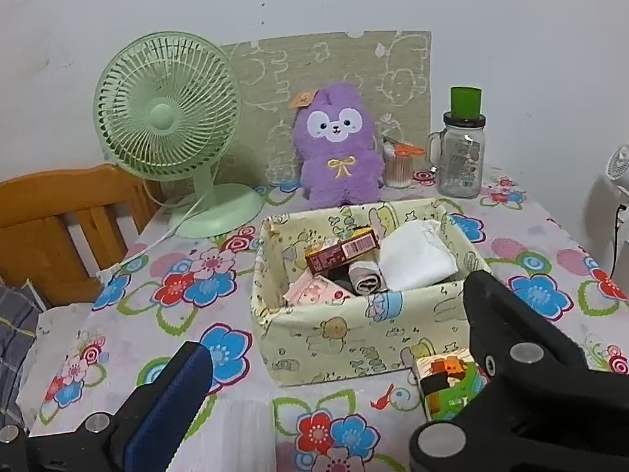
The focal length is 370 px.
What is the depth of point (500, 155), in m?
0.742
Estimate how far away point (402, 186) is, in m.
0.674
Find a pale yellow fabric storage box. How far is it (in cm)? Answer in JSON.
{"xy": [357, 337], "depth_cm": 28.6}
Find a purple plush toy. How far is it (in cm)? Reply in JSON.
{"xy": [339, 152], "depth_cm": 58.1}
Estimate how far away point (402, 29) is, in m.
0.592
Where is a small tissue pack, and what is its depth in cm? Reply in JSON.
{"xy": [444, 385], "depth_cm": 28.4}
